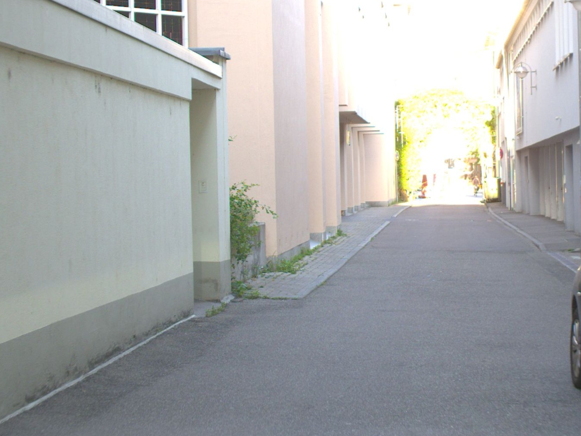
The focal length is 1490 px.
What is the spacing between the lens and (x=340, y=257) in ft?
94.0

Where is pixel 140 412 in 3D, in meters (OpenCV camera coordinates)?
(-1.01, 1.30, 10.05)

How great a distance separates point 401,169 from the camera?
251 feet

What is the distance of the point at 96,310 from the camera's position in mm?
11699

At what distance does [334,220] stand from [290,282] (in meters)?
12.4

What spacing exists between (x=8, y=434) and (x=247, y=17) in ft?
52.8

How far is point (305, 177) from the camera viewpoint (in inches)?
1077

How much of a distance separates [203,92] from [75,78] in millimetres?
5402

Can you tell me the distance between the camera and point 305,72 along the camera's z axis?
2768cm

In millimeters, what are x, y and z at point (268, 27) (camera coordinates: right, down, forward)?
(-368, -3117, 24473)

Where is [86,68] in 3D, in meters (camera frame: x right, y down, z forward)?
(-1.57, -1.14, 11.52)

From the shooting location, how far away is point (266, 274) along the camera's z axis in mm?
22801

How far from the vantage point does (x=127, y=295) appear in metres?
12.8

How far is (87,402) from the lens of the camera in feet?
33.7

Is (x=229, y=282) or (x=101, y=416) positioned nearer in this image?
(x=101, y=416)

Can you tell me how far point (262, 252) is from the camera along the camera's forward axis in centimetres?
1998

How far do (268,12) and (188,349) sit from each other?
38.9 ft

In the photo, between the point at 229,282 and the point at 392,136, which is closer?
the point at 229,282

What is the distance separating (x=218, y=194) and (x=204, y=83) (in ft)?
6.98

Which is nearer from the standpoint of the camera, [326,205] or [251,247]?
[251,247]

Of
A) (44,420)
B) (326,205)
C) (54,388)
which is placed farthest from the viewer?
(326,205)

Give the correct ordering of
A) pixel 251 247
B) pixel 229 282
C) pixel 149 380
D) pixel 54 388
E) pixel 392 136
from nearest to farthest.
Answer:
pixel 54 388, pixel 149 380, pixel 229 282, pixel 251 247, pixel 392 136

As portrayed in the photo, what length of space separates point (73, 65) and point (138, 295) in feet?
9.16
